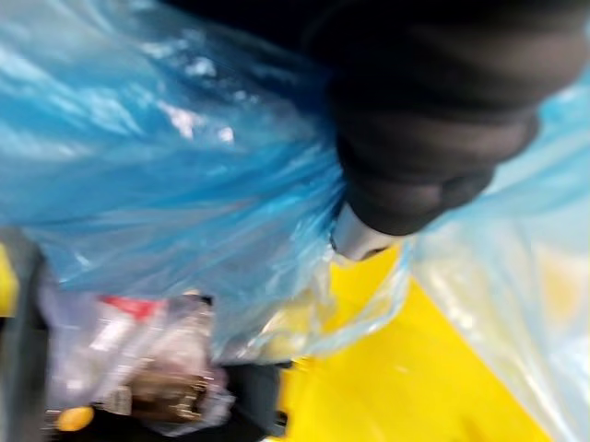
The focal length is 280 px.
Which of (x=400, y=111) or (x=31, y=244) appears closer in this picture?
(x=400, y=111)

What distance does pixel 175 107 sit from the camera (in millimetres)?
79

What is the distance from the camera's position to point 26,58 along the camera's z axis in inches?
2.68

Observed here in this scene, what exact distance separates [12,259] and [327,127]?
16.8 cm

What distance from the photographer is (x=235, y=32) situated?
72 millimetres

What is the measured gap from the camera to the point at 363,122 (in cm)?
7.0

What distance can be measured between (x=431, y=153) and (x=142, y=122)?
0.261 feet

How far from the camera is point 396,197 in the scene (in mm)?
85

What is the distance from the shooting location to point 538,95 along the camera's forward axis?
0.06 metres

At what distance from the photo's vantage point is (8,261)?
5.39 inches

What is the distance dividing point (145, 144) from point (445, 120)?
81 millimetres

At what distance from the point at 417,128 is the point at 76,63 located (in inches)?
3.51

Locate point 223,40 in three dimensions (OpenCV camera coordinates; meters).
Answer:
(-0.021, -0.049, 0.072)

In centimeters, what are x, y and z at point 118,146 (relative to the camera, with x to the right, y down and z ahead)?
(-5.5, -2.4, 8.2)

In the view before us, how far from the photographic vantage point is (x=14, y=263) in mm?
141

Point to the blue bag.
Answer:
[156, 175]

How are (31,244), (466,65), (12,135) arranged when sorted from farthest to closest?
(31,244)
(12,135)
(466,65)

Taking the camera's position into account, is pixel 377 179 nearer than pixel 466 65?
No
